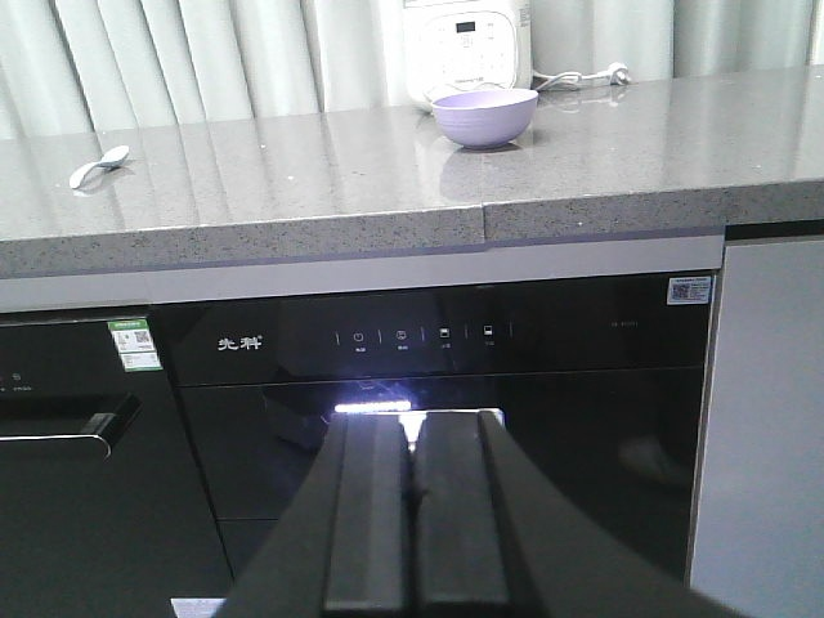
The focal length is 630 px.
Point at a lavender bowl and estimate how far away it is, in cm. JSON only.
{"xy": [479, 119], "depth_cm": 75.8}
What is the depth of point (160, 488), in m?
0.815
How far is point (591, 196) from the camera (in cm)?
59.2
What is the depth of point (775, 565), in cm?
76.9
